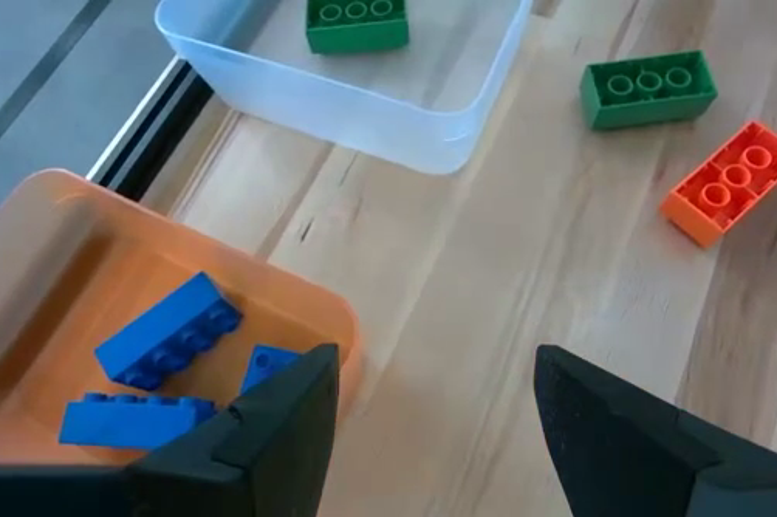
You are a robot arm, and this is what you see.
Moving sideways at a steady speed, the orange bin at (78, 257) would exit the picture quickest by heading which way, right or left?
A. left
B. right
A
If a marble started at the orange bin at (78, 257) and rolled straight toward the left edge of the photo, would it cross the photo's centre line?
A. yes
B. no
B
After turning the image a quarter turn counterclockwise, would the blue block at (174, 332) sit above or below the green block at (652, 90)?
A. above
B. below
B
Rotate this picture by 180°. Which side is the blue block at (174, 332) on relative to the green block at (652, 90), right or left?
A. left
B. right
B
